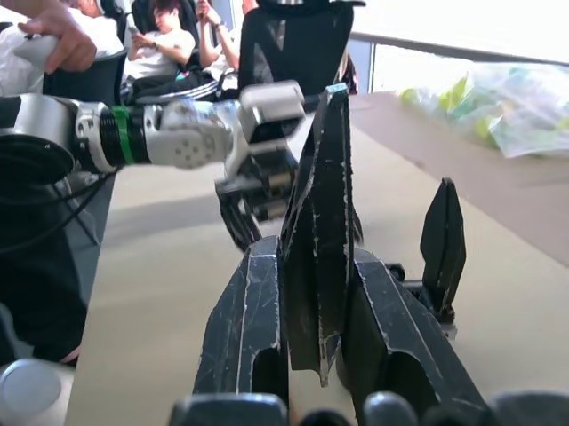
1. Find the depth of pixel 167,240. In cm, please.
35.9
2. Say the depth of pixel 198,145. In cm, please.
32.9
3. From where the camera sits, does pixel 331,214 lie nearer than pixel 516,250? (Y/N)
Y
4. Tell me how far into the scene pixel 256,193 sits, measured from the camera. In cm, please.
29.1
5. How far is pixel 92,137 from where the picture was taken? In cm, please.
31.2
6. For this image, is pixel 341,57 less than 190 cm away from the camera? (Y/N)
Y
